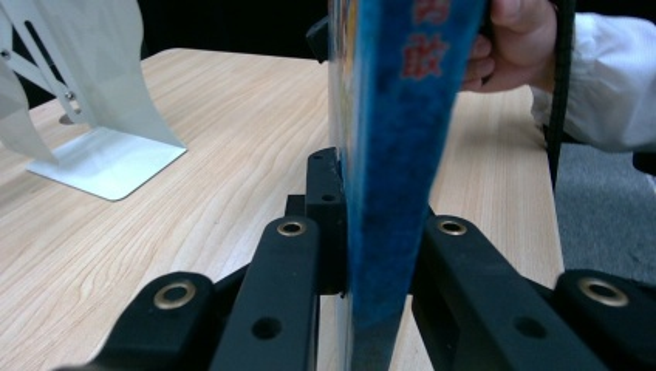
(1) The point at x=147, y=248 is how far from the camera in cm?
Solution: 23.9
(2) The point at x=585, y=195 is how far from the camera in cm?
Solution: 115.3
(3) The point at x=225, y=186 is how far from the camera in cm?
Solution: 29.1
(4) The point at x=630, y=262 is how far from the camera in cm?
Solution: 93.9
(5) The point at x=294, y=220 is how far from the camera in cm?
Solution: 8.0
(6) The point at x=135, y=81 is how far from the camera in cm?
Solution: 30.8
